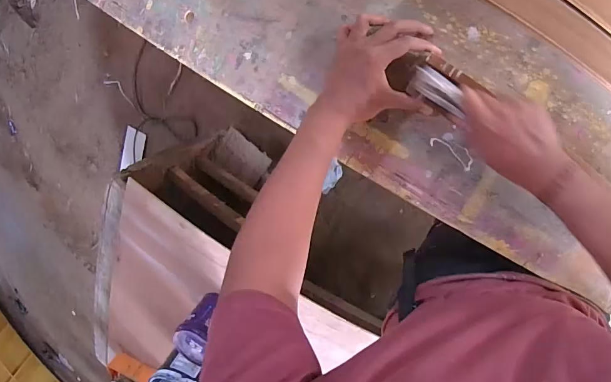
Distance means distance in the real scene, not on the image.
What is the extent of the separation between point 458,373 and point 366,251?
48.38 inches

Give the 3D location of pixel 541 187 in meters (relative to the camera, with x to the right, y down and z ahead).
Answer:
(0.252, -0.002, 0.359)

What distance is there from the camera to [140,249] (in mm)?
877

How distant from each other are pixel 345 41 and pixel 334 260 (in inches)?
43.79

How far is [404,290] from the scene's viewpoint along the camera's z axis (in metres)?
0.566

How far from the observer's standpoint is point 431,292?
540mm

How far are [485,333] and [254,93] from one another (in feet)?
1.473

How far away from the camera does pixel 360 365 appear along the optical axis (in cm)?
32.0

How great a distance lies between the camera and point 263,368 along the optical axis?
12.23 inches

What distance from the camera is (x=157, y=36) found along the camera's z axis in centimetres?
58.4

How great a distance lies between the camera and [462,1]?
17.25 inches

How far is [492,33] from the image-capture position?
1.434 feet

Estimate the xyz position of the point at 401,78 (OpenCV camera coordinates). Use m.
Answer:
(0.124, -0.150, 0.483)

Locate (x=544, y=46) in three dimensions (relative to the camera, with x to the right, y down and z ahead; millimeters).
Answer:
(313, -199, 419)

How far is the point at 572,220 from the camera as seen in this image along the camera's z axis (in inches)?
13.51

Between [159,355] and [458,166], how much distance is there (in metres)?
0.993
